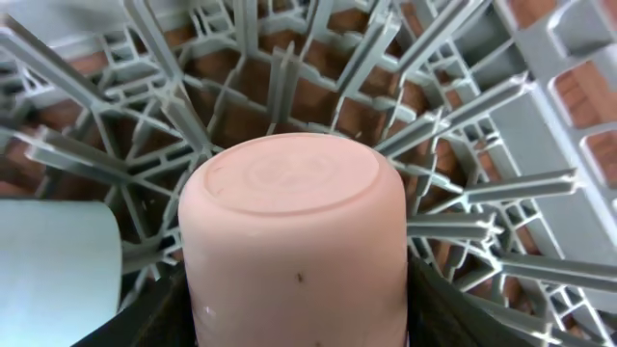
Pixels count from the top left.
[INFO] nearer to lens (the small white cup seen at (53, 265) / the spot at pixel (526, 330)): the small white cup seen at (53, 265)
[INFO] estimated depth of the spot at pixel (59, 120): 20.4cm
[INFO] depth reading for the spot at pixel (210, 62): 22.3cm
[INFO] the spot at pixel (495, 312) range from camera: 16.7cm
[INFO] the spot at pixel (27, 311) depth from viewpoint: 9.4cm
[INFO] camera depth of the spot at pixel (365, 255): 7.2cm
